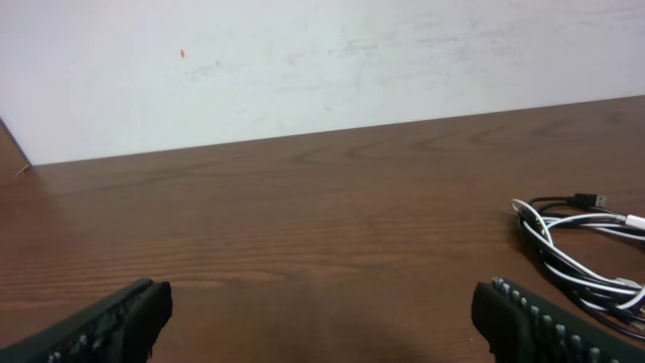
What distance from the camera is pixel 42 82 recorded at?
1.797 ft

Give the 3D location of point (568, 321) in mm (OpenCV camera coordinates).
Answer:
(52, 30, 70)

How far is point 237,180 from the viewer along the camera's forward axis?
0.496 meters

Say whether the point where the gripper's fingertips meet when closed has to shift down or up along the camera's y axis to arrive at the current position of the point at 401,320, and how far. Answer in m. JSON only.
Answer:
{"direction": "down", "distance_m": 0.082}

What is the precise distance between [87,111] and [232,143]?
258 mm

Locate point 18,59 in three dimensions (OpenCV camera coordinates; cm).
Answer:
(-49.9, -19.8, 52.8)

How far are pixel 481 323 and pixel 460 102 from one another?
57.5cm

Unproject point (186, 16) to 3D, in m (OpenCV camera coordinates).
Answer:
(-0.216, -0.258, 0.507)

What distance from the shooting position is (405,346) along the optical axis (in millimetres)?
253

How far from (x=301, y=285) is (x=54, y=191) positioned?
1.576ft

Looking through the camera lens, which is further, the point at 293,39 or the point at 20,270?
the point at 293,39

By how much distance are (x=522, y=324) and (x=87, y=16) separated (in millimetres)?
660

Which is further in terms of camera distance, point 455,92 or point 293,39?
point 455,92

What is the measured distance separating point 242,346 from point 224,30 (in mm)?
463

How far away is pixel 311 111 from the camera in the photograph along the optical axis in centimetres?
59.7

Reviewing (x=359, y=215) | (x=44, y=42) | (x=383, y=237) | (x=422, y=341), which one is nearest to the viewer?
(x=422, y=341)

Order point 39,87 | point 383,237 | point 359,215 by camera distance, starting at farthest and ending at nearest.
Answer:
point 39,87 → point 359,215 → point 383,237

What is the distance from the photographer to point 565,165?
0.437 m

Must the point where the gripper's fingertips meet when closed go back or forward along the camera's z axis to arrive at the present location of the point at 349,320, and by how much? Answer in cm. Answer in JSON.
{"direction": "forward", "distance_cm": 18.3}

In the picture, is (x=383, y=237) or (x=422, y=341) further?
(x=383, y=237)

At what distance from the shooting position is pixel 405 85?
22.91 inches

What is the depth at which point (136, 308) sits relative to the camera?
0.269 ft

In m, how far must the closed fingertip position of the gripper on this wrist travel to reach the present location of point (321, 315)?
0.206

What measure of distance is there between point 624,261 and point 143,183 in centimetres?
61.2

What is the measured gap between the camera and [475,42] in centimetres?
55.0

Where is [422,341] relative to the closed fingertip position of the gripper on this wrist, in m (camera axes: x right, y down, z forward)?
(0.077, 0.091, 0.159)

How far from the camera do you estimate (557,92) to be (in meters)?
0.604
